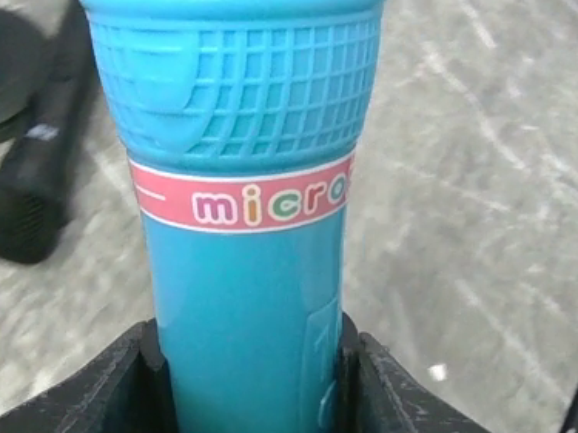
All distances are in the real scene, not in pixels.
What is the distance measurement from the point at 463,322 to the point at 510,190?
9.9 cm

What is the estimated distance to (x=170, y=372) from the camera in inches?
4.70

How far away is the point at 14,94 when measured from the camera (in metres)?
0.430

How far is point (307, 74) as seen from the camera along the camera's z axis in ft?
0.293

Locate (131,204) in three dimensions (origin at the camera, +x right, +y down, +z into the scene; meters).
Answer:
(-0.098, -0.007, 0.415)

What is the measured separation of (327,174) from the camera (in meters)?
0.100

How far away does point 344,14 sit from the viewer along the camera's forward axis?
8.9 cm

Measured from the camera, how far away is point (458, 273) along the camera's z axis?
0.402 meters

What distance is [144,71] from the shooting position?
0.293ft

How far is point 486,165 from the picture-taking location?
1.440 feet

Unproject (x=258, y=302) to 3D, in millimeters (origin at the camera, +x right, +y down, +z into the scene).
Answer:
(-5, 14, 105)

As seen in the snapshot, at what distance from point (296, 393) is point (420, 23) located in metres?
0.425

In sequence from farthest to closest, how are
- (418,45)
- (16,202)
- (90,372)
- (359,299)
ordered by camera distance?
(418,45) → (359,299) → (16,202) → (90,372)

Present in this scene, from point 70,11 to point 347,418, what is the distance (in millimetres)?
391

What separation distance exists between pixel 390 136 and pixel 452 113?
4.8 cm

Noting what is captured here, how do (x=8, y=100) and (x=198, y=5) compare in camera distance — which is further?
(x=8, y=100)

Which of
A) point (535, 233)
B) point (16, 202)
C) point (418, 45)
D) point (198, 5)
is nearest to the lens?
point (198, 5)

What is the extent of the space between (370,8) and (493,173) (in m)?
0.365

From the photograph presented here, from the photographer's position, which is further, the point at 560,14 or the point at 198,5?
the point at 560,14

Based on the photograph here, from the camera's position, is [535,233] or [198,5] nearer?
[198,5]

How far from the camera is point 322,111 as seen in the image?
0.094 metres

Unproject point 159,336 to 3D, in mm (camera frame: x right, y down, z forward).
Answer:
(-23, 22, 119)
